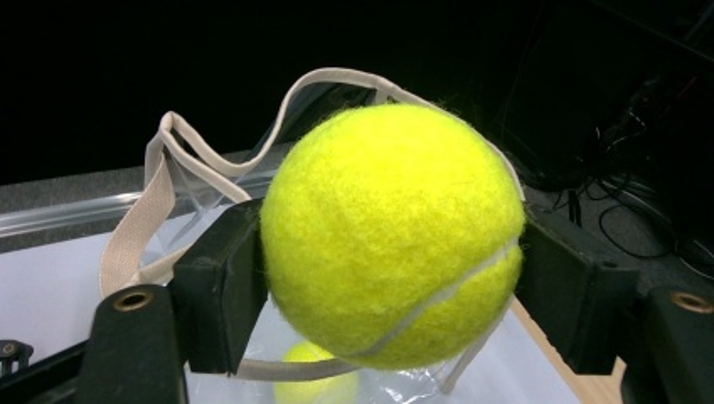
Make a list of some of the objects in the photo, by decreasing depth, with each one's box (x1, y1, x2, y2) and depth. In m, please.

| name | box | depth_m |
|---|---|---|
| black cable | [567, 189, 583, 227] | 1.525 |
| black cable | [675, 241, 714, 281] | 1.362 |

